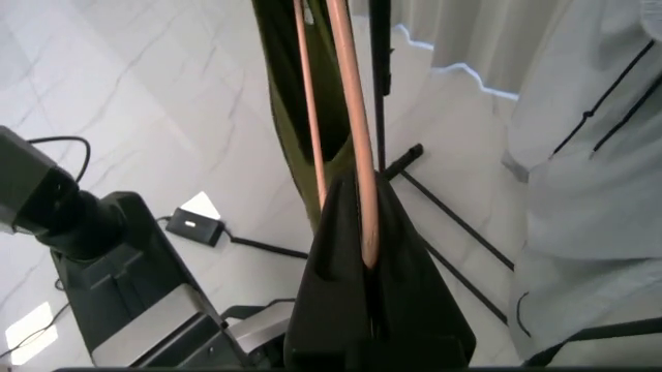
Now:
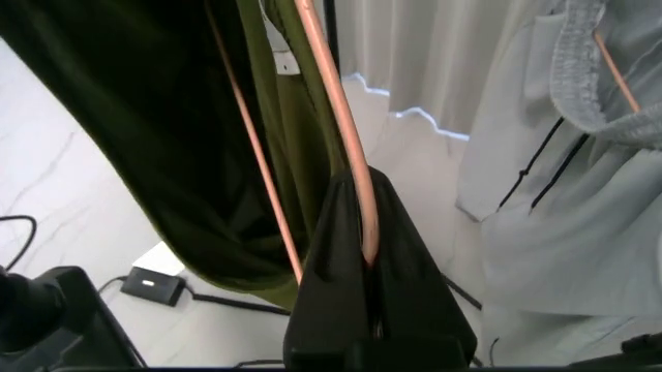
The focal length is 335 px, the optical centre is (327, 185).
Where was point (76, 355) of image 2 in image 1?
[137, 268]
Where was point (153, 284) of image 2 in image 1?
[195, 225]
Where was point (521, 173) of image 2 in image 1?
[586, 114]
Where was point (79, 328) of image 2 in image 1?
[139, 245]
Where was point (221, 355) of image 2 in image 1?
[256, 295]
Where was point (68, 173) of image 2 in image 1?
[115, 119]
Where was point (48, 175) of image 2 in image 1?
[97, 120]
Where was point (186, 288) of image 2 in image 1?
[225, 231]
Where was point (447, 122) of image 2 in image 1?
[494, 80]
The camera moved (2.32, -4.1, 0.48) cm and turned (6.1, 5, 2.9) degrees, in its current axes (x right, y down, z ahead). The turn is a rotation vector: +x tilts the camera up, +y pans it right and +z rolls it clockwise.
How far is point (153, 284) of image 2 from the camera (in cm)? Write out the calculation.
Match in image 1: (195, 225)
Lens distortion: small
Corrected for the turn = (195, 225) rotated by (-6.1, -5, -2.9) degrees = (160, 272)
Shift in y = 272 - 284 = -12 px
Pixels from centre = 272 - 185 = 87 px
Depth = (focal length * move down - pixels from centre * move ahead) / shift = (335 * (-4.1) - 87 * 0.48) / (-12) = (-1373.5 - 41.76) / (-12) = -1415.26 / (-12) = 117.9 cm
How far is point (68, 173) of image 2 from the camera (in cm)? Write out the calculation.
Match in image 1: (115, 119)
Lens distortion: small
Corrected for the turn = (115, 119) rotated by (-6.1, -5, -2.9) degrees = (73, 165)
Shift in y = 165 - 173 = -8 px, too small to triangulate
Depth by eye ≈ 156.9 cm
